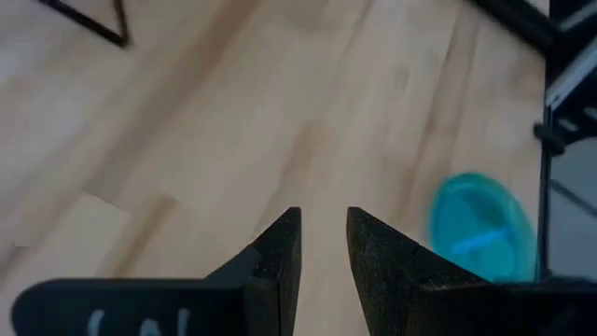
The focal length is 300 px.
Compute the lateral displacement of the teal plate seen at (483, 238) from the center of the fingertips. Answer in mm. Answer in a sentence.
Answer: The lateral move that lines the hand up with the teal plate seen at (483, 238) is 209 millimeters to the right.
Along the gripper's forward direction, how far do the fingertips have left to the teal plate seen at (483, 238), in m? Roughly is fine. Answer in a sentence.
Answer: In the pointing direction, the distance still to close between the jaws and the teal plate seen at (483, 238) is 0.22 meters.
